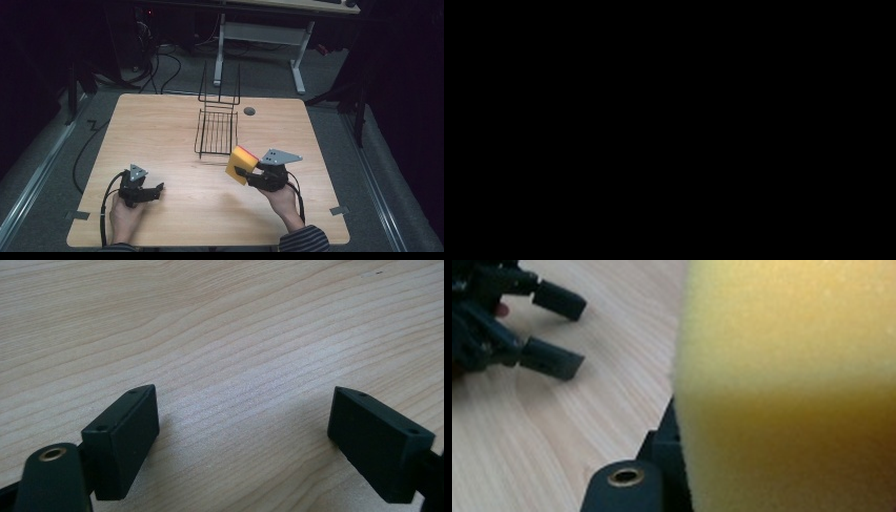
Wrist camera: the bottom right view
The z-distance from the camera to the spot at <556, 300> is 38.8 centimeters.
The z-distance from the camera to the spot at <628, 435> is 29.5 centimeters.
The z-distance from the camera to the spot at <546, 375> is 33.5 centimeters.
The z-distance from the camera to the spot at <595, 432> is 30.3 centimeters.
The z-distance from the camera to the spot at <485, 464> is 30.3 centimeters.
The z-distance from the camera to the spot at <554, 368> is 32.8 centimeters.
